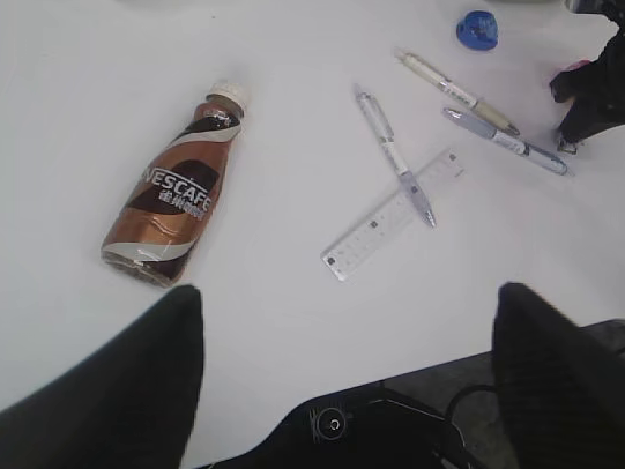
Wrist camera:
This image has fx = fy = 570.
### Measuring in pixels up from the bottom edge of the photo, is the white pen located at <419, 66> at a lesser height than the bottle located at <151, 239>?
no

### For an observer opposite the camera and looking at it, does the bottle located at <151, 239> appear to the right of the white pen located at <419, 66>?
yes

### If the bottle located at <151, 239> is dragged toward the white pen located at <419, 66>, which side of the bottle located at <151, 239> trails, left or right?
left

